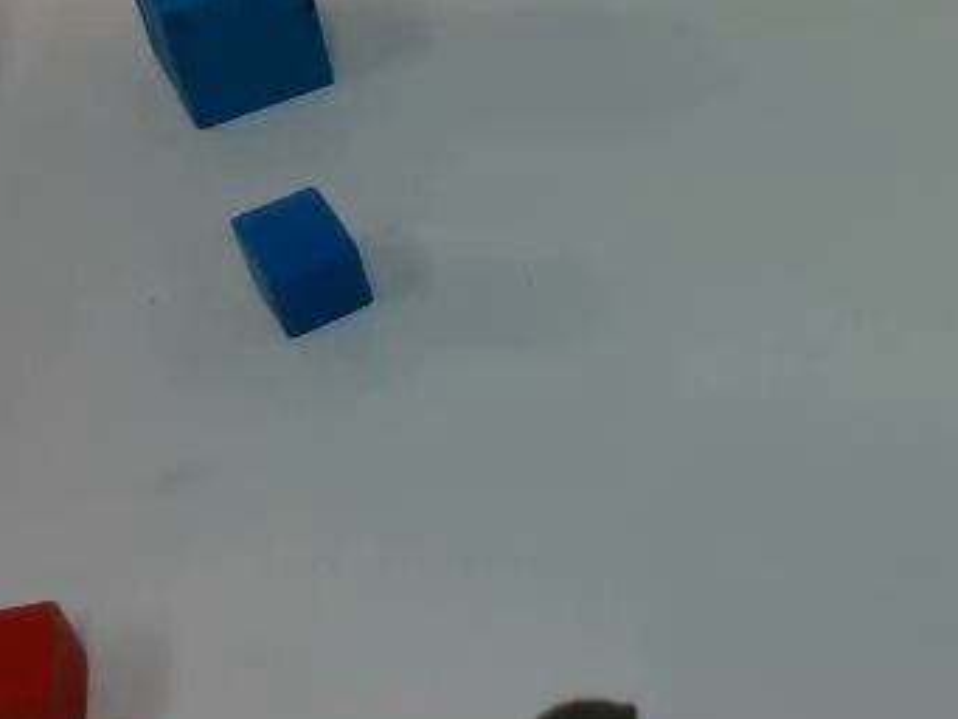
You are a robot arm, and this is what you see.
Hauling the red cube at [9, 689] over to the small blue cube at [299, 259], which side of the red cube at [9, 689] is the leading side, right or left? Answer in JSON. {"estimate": "right"}
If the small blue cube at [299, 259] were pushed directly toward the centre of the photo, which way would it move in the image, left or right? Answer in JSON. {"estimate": "right"}
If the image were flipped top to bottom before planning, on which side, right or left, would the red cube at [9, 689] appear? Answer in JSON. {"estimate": "left"}
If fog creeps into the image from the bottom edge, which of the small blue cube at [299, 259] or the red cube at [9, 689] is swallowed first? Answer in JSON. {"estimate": "the red cube"}
